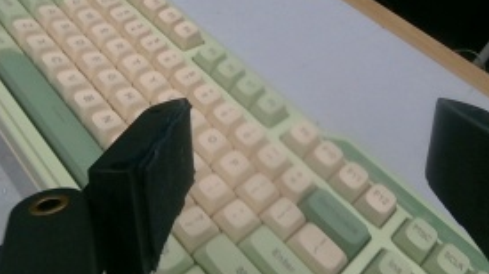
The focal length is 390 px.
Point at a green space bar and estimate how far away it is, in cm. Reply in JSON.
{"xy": [64, 134], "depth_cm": 19.4}
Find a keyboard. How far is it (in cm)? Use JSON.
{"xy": [308, 244], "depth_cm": 18.4}
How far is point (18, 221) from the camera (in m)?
0.063
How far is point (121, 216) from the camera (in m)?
0.068
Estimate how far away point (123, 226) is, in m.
0.069
